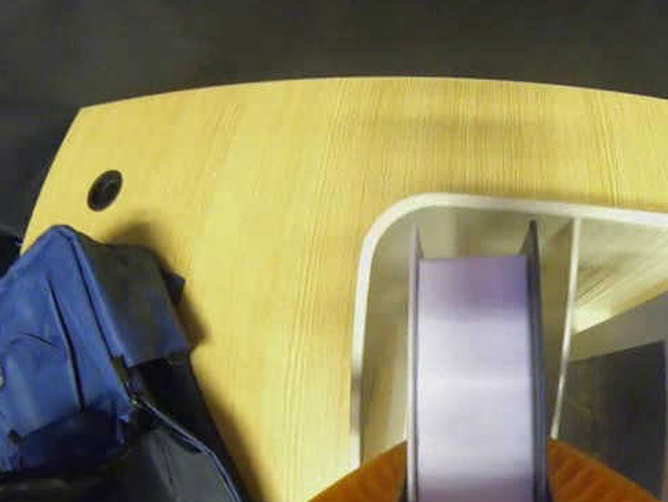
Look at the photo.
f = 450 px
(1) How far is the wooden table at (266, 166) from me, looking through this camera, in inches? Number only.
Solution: 16.8
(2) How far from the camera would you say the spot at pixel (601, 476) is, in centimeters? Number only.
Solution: 9.2
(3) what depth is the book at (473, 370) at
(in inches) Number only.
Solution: 4.5
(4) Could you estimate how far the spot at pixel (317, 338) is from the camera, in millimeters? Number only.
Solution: 358
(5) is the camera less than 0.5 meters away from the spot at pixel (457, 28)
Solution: Yes.
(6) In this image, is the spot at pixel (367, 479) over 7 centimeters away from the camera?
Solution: Yes.
